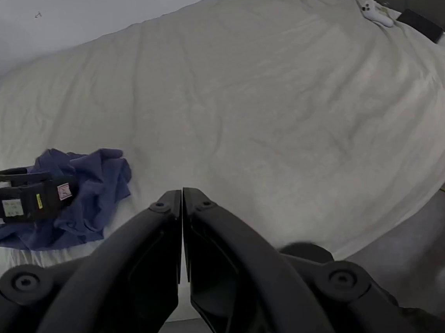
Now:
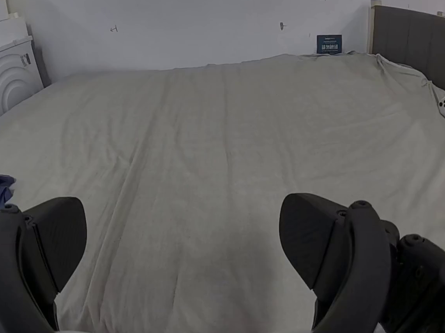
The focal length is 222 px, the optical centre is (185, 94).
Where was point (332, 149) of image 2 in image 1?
[237, 63]
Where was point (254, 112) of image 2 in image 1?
[164, 50]
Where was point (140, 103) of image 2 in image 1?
[65, 72]
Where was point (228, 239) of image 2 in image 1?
[131, 159]
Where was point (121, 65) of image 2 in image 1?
[52, 47]
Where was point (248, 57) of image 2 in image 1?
[169, 10]
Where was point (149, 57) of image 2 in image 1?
[76, 32]
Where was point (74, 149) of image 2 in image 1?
[10, 126]
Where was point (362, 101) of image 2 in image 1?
[275, 19]
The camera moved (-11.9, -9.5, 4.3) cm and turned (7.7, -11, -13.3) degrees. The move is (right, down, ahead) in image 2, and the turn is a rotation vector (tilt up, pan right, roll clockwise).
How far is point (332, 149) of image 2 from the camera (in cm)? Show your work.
Same point in image 1: (237, 63)
Lens distortion: too large to triangulate
Depth by eye ~ 43.4 cm
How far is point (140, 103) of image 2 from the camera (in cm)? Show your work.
Same point in image 1: (65, 72)
Lens distortion: too large to triangulate
Depth by eye ~ 80.4 cm
